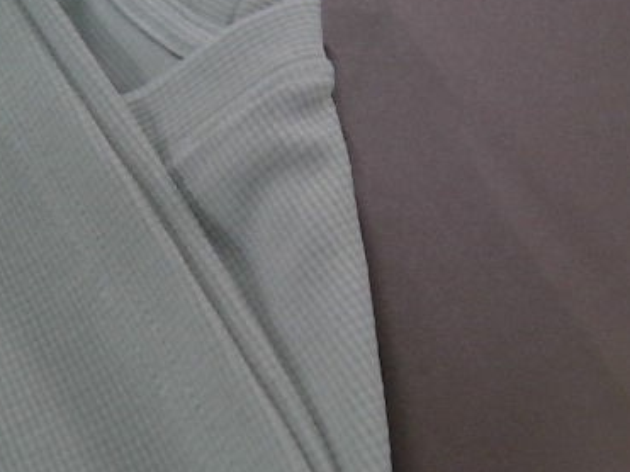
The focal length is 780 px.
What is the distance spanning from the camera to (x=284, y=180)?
201 millimetres

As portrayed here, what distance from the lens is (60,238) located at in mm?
195

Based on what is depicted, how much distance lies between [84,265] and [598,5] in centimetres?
14.3

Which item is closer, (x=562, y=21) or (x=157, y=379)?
(x=157, y=379)

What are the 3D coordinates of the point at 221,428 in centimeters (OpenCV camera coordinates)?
(-2.1, 4.4, 17.6)

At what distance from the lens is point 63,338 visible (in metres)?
0.185

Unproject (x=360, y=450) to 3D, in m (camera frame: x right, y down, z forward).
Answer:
(0.010, 0.048, 0.175)

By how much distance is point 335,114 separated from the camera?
0.204 m

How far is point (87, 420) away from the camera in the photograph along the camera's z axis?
0.177m

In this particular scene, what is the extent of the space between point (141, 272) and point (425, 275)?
0.070 meters

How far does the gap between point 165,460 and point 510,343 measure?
0.087 meters

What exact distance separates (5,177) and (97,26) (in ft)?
0.160

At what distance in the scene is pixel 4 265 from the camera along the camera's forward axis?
0.192m

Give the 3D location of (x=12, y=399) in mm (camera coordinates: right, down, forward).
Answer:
(-71, 39, 181)

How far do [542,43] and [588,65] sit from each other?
0.041 feet

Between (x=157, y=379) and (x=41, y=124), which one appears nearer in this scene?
(x=157, y=379)

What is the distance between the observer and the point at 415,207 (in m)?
0.200

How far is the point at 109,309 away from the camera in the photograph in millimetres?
187

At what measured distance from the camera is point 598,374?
191 mm

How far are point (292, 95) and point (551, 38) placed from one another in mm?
66
